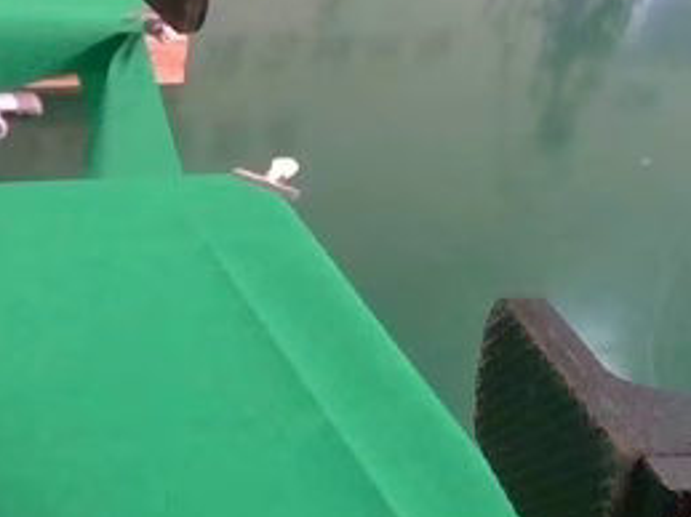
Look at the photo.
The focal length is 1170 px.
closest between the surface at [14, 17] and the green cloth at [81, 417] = The green cloth at [81, 417].
